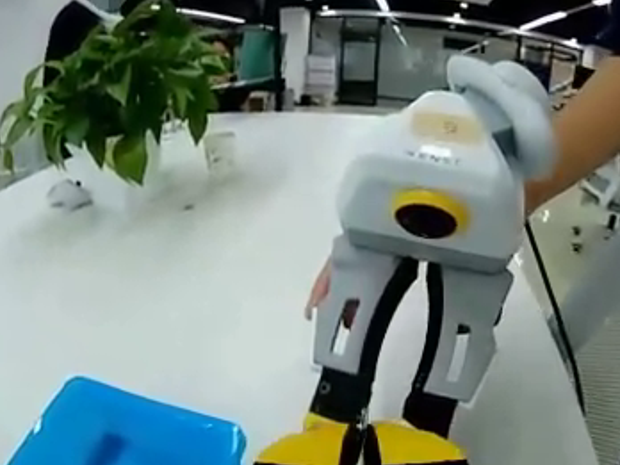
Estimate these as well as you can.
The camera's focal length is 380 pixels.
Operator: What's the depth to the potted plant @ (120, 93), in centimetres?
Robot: Approximately 40.7 centimetres.
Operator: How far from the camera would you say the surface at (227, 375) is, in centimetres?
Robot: Its depth is about 26.8 centimetres.
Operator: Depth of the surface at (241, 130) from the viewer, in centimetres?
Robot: 125.7 centimetres.
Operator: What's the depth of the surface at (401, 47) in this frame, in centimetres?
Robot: 553.5 centimetres, roughly.
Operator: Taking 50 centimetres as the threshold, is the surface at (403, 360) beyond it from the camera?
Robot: no
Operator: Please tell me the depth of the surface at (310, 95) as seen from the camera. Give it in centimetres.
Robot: The depth is 614.2 centimetres.
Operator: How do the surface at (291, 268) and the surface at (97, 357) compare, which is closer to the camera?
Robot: The surface at (97, 357), I think.
